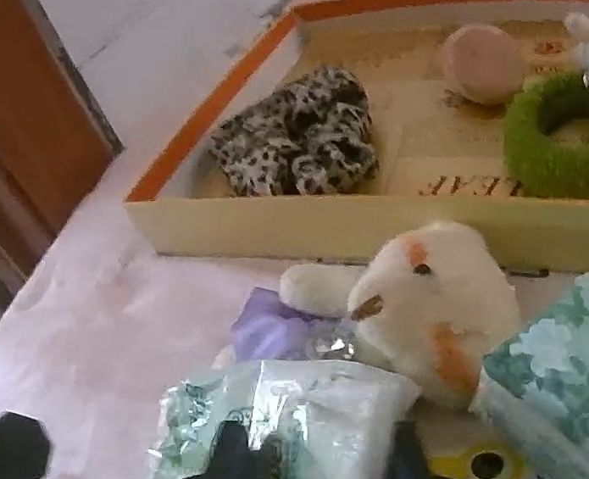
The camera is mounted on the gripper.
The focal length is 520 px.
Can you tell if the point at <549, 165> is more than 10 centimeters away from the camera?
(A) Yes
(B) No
(A) Yes
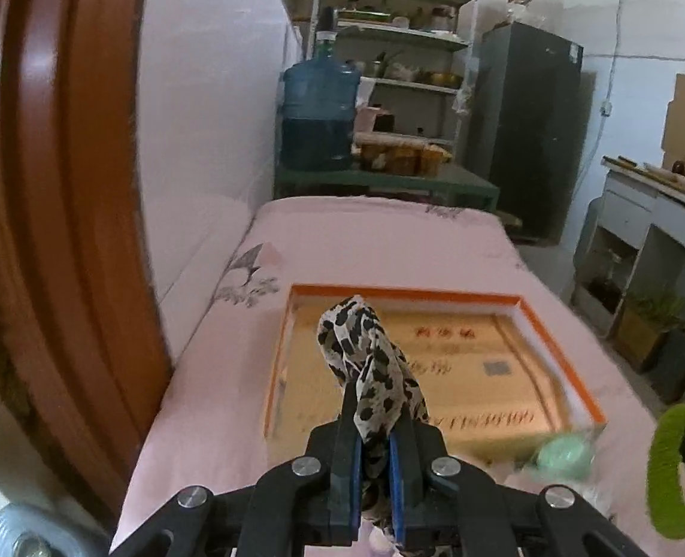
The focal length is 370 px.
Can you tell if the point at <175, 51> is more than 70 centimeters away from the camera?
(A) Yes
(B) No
(B) No
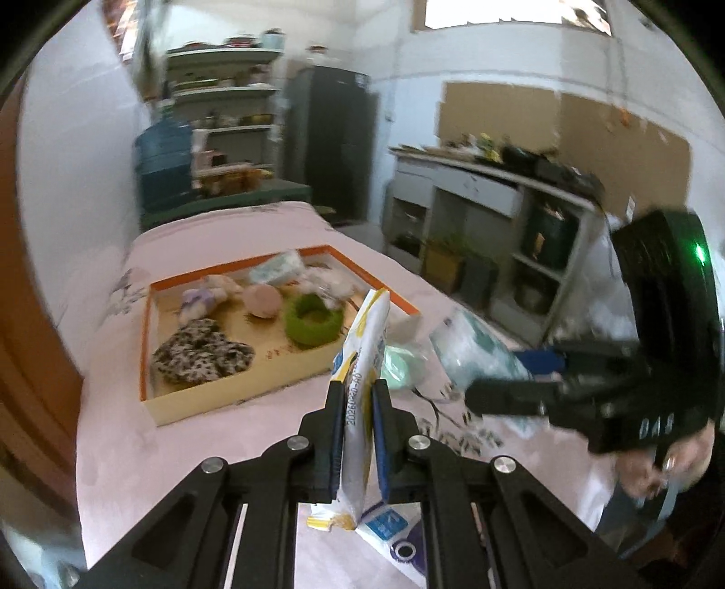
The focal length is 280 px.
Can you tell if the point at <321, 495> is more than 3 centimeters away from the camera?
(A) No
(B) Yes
(B) Yes
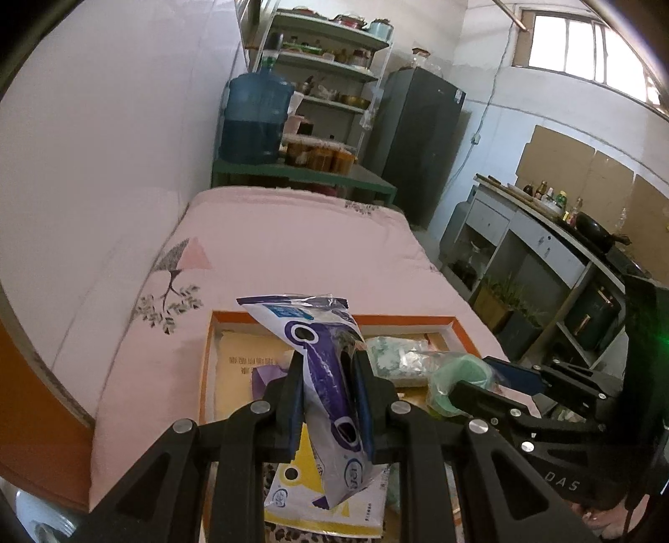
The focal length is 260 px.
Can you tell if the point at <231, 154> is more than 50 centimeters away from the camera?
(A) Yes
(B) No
(A) Yes
